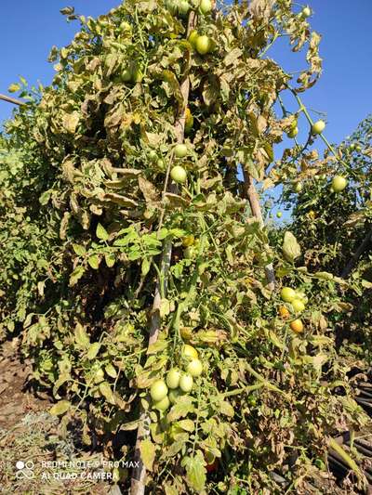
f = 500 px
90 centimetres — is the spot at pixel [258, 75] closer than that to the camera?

nope

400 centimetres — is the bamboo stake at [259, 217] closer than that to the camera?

yep

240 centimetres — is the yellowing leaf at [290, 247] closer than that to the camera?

yep

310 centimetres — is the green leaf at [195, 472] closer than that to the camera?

yep

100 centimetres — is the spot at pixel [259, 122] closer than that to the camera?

nope

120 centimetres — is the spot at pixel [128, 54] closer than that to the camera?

nope

